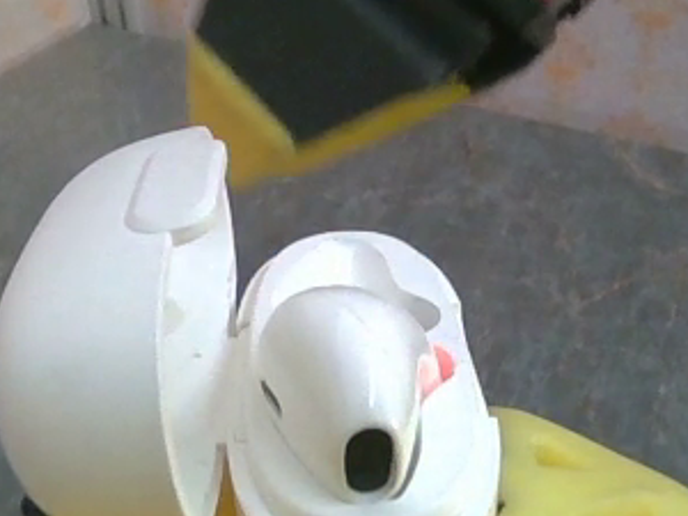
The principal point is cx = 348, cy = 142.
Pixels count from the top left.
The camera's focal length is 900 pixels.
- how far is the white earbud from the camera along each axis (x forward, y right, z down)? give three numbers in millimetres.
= (64, 0, 15)
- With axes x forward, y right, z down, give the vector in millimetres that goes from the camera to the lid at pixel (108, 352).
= (58, -16, 14)
